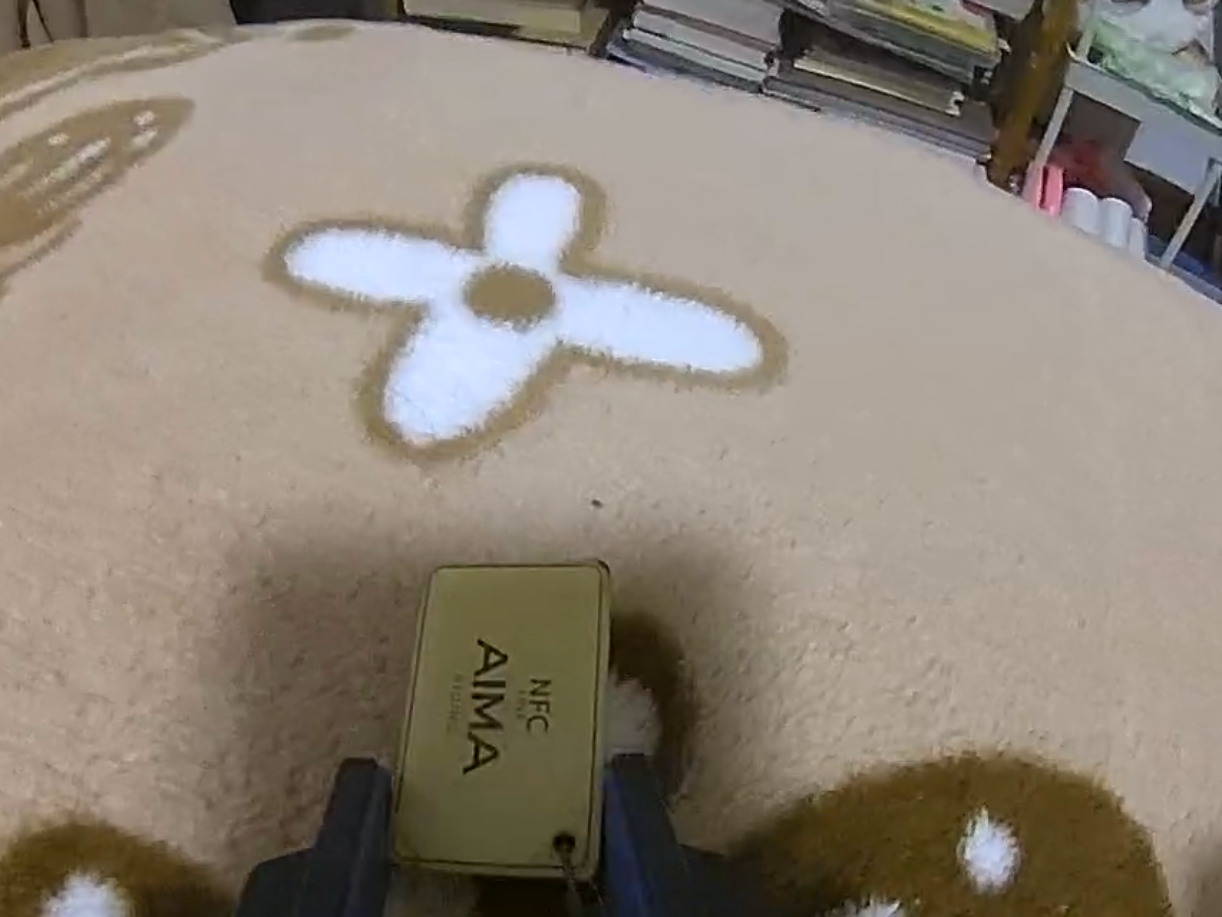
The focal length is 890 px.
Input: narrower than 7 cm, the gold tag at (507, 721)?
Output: yes
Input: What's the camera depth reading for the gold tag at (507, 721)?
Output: 12.4 cm
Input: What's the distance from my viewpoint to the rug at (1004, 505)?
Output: 16.9 cm
